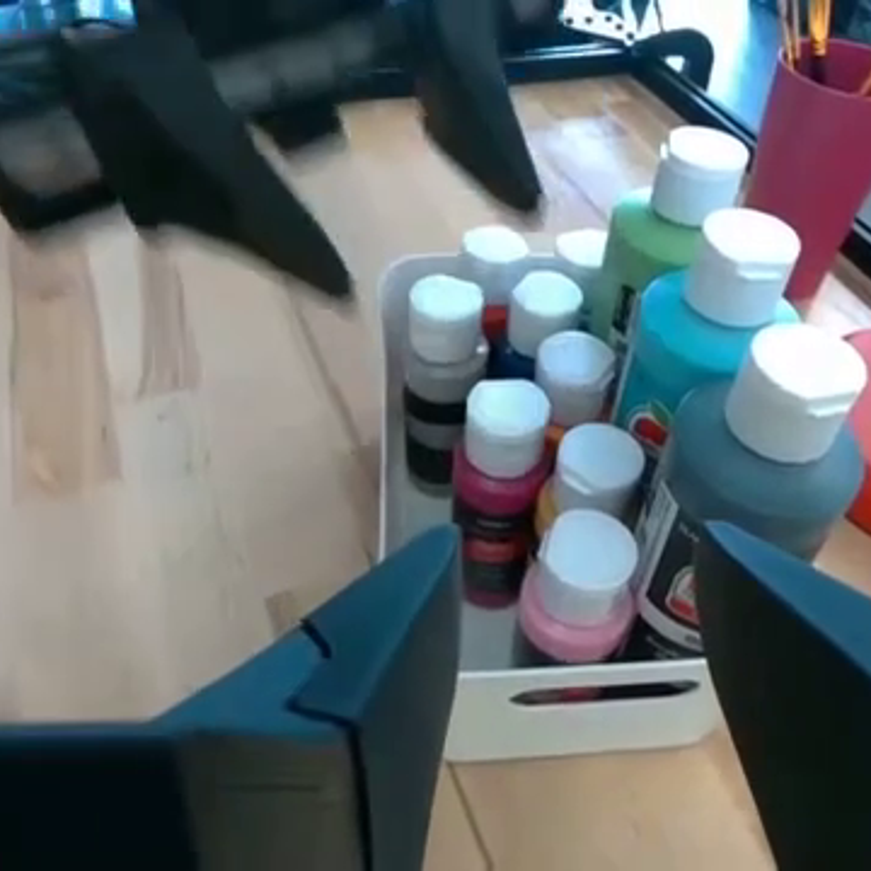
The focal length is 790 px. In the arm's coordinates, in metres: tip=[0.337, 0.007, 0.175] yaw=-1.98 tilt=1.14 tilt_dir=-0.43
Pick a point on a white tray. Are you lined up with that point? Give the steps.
White tray: at (574, 702)
Spot straight below the gripper: below the image
Gap right in the image ≈ 0.010 m
Gap up in the image ≈ 0.045 m
Image right, in the arm's axes = (cos(yaw), sin(yaw)) = (cos(-1.98), sin(-1.98)) = (-0.398, -0.917)
Image up, in the arm's axes = (-sin(yaw), cos(yaw)) = (0.917, -0.398)
Move = gap right × image right + gap up × image up = 0.010 × (-0.398, -0.917) + 0.045 × (0.917, -0.398) = (0.037, -0.027) m
Target = tip + move = (0.337, 0.007) + (0.037, -0.027) = (0.374, -0.020) m
Length of the move = √(0.037² + (-0.027)²) = 0.046 m
Lined up (within 0.02 m)? 0.046 ≥ 0.02, so no
